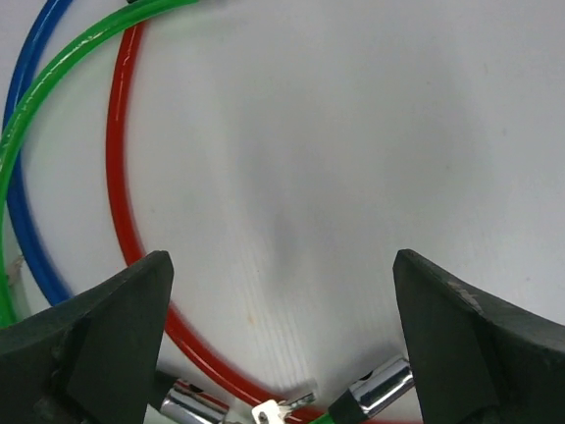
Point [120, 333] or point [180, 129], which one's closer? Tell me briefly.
Between point [180, 129] and point [120, 333], the lens is nearest to point [120, 333].

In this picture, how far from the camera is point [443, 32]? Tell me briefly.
The distance from the camera to point [443, 32] is 27.9 cm.

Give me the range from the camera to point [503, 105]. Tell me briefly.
Point [503, 105] lies at roughly 27.2 cm from the camera.

